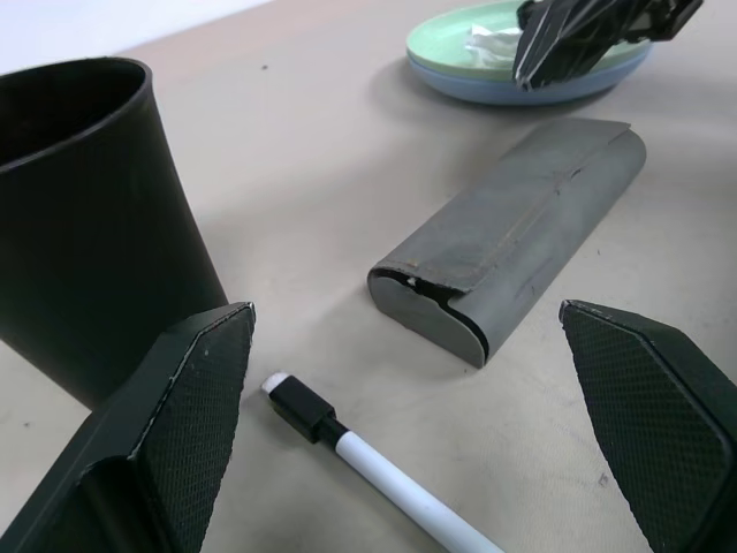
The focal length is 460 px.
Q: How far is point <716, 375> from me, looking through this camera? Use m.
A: 0.066 m
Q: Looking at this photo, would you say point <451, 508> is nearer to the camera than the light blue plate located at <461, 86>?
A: yes
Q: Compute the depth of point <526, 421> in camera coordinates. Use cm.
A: 16.1 cm
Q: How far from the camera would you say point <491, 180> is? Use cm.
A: 22.1 cm
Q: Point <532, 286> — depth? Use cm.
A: 18.2 cm
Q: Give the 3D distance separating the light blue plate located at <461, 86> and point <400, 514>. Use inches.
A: 11.1 in
